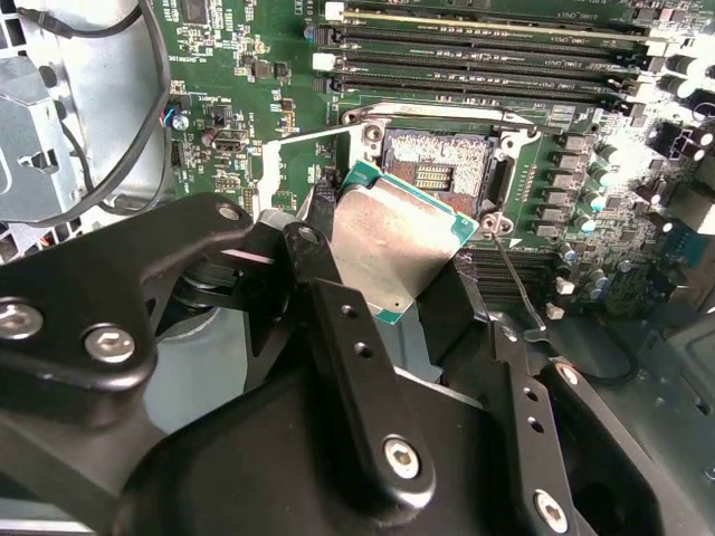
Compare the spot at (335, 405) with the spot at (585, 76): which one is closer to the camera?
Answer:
the spot at (335, 405)
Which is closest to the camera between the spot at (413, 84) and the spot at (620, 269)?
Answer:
the spot at (413, 84)
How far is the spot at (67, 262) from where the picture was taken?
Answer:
approx. 7.4 centimeters
